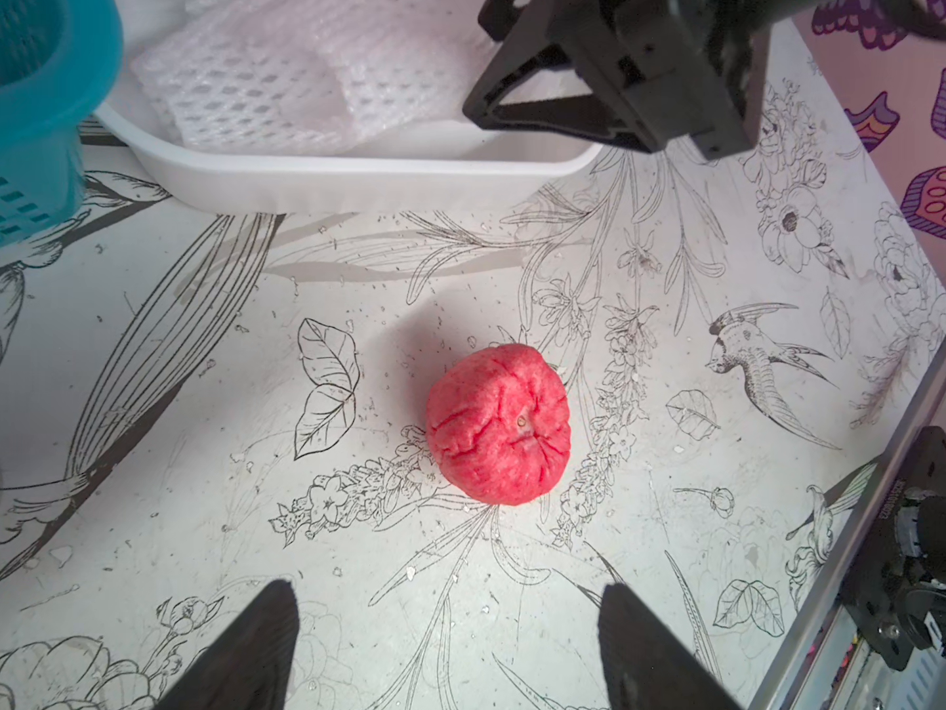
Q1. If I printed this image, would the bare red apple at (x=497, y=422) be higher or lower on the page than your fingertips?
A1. higher

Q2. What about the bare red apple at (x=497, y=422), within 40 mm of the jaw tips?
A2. no

